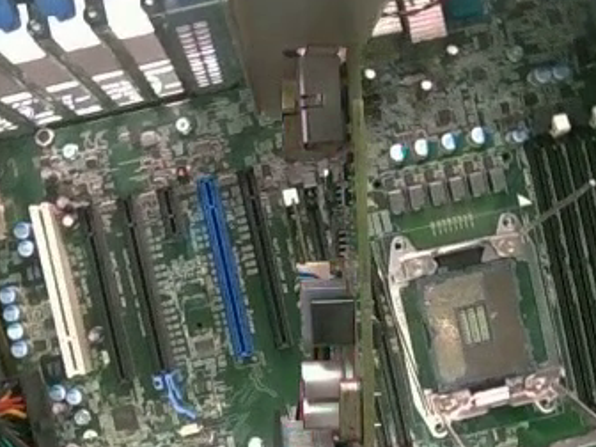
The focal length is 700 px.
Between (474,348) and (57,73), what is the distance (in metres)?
0.231

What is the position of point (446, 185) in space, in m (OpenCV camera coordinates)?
(0.074, -0.018, 0.356)

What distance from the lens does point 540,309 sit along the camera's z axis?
1.152 ft

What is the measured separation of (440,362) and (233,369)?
0.342 feet

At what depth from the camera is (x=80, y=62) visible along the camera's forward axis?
28.2 centimetres

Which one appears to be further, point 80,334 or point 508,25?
point 508,25

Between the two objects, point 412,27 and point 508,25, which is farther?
point 508,25

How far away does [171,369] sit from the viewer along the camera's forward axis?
33.9 cm

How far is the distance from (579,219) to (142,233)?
21.9 cm

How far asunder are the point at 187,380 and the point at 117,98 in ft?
0.462

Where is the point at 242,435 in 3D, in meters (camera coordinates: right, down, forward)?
(-0.028, 0.107, 0.343)

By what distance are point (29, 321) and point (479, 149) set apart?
0.242 m

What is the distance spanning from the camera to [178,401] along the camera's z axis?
1.105 ft

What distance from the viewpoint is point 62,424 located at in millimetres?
340

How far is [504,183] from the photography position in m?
0.354

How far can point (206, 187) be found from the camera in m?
0.345

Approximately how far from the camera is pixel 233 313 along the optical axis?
0.340 m

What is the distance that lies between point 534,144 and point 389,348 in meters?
0.125

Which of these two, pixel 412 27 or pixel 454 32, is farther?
pixel 454 32

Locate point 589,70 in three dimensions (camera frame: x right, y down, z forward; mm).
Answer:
(146, -76, 362)

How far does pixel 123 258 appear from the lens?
0.348m
